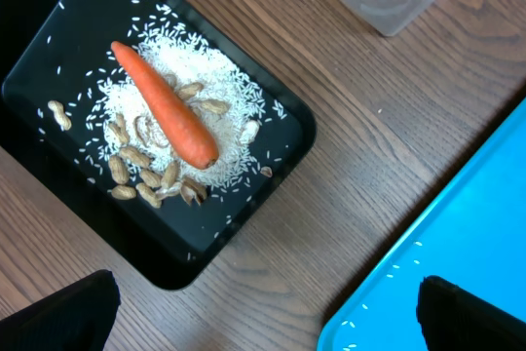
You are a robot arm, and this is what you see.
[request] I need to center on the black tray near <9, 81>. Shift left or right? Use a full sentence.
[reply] To reach the black tray near <9, 81>, the hand has to go left.
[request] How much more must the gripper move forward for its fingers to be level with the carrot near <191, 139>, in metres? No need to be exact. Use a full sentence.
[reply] Ignoring sideways offset, the carrot near <191, 139> is ahead of the fingertips along the gripper's axis by 0.15 m.
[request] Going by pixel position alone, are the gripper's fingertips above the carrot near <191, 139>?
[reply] No.
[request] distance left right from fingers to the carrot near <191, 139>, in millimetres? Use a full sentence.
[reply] The left-right offset of the carrot near <191, 139> with respect to the end effector is 58 mm to the left.
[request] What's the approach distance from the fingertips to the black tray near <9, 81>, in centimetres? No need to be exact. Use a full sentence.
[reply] Only counting the approach direction, the black tray near <9, 81> is forward of the fingertip plane by 23 cm.
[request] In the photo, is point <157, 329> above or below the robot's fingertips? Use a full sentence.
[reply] Point <157, 329> appears below the robot's fingertips in the photo.
